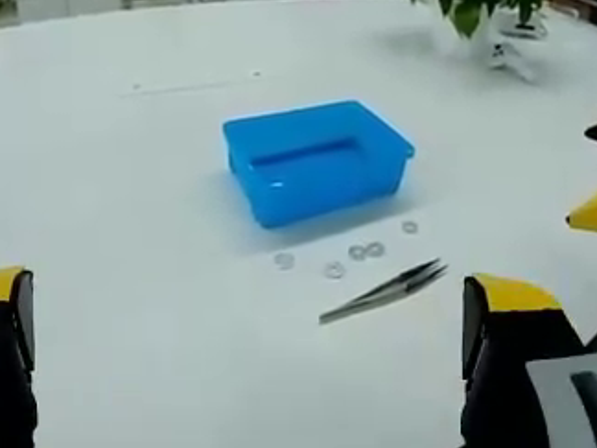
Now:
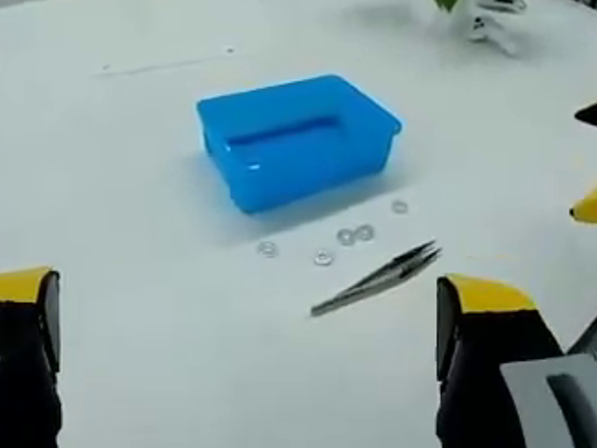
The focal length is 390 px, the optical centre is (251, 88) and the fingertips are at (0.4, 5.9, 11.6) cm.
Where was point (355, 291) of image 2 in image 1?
[360, 303]
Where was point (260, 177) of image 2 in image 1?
[281, 195]
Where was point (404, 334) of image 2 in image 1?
[407, 344]
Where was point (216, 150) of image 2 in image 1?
[239, 169]
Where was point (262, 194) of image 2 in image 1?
[282, 211]
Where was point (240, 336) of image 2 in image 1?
[253, 341]
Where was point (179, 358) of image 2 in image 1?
[194, 360]
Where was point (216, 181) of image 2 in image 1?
[238, 198]
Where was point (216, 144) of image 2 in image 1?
[240, 163]
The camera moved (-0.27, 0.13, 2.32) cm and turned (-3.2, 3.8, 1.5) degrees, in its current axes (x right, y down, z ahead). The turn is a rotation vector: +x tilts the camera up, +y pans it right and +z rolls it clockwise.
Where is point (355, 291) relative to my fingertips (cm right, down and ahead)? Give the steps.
Same point in image 1: (360, 303)
Lens distortion: too large to triangulate
Estimated depth ~ 24.9 cm
Right of the camera ~ 7.6 cm
Down from the camera ~ 14.8 cm
Offset = (right, down, depth) - fingertips = (7.6, 14.8, 24.9) - (0.4, 5.9, 11.6) = (7.2, 8.9, 13.3) cm
Between the fingers? no
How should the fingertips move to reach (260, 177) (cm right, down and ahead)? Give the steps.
Same point in image 1: (281, 195)
Lens distortion: small
Without the rotation = (281, 195) rotated by (3.2, -3.8, -1.5) degrees = (257, 171)
Disparity in y = 171 - 177 = -6 px, too small to triangulate
Estimated depth ~ 30.2 cm
Right of the camera ~ 0.7 cm
Down from the camera ~ 7.1 cm
Offset = (right, down, depth) - fingertips = (0.7, 7.1, 30.2) - (0.4, 5.9, 11.6) = (0.3, 1.2, 18.6) cm
Between the fingers? no
